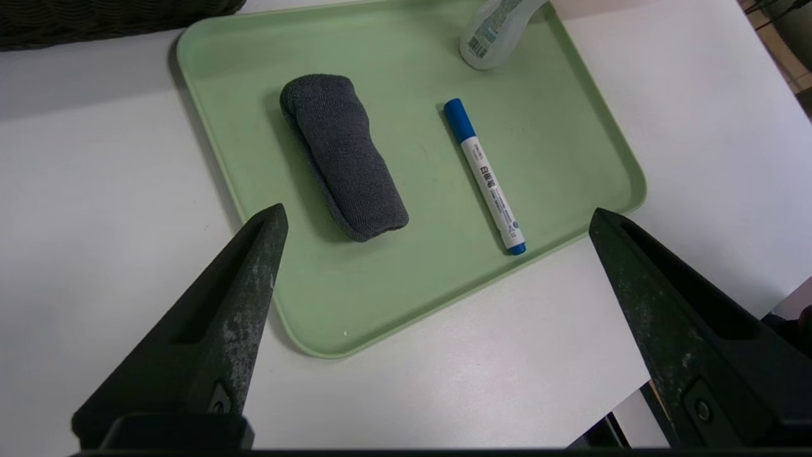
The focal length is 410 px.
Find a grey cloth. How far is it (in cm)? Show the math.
Location: (322, 108)
Edges: (306, 75), (381, 233)
Apparent size = sqrt((381 - 306)^2 + (233 - 75)^2) = 175 px
True size: about 12.6 cm
Depth = focal length * true size / apparent size = 410 * 12.6 / 175 = 29.5 cm
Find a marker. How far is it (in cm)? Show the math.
Location: (455, 112)
Edges: (450, 101), (520, 253)
Apparent size = sqrt((520 - 450)^2 + (253 - 101)^2) = 167 px
True size: about 14.4 cm
Depth = focal length * true size / apparent size = 410 * 14.4 / 167 = 35.4 cm
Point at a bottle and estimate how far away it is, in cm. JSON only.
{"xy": [495, 30], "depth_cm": 35.1}
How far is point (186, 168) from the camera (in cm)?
28.2
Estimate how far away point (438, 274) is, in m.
0.321
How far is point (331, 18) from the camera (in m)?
0.355
